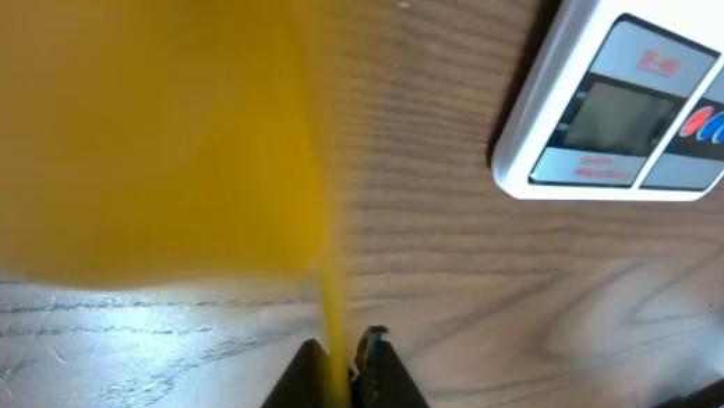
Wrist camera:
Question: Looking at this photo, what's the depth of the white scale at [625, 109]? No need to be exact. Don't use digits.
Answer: Fifteen centimetres.

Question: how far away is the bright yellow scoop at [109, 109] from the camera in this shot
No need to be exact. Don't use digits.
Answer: Nine centimetres.

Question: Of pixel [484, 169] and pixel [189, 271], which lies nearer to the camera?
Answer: Pixel [189, 271].

